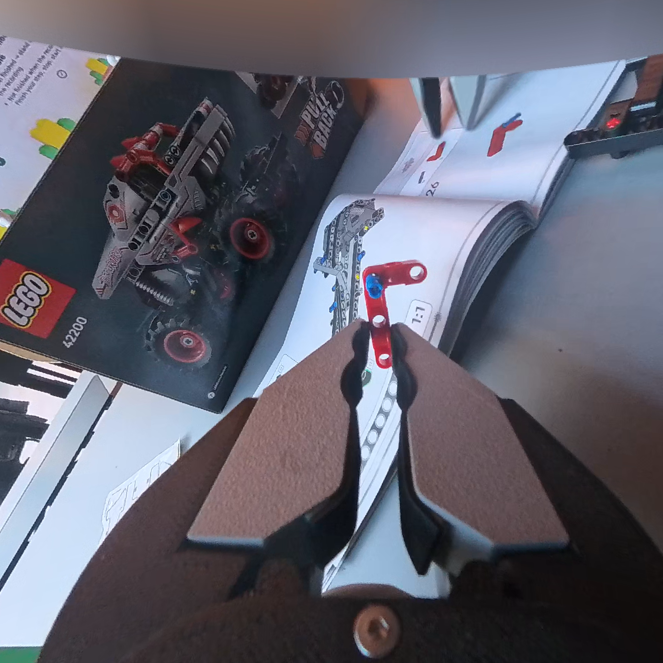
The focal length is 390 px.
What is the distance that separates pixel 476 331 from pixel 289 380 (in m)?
0.100

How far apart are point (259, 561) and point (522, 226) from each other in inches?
6.34

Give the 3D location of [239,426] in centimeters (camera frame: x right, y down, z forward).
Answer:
(-2.0, 2.2, 8.9)

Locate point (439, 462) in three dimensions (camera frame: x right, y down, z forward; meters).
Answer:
(0.022, 0.027, 0.074)

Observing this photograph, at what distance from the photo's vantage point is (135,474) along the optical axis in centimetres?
33.1

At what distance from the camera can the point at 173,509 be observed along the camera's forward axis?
71mm

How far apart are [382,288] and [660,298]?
0.096 m

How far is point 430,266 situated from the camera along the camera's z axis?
0.165 m

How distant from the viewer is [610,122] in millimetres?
144

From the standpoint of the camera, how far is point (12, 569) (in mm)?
438

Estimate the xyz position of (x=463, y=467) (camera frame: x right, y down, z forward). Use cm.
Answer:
(2.7, 2.7, 7.2)

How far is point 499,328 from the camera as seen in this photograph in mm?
159

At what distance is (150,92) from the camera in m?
0.242

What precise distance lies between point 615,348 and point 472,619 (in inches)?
4.56

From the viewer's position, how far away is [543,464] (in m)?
0.071

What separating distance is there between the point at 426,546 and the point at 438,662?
0.026m

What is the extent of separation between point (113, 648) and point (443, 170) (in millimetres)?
237

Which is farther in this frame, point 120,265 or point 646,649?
point 120,265

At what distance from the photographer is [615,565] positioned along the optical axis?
0.172 feet

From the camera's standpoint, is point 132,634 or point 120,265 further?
point 120,265
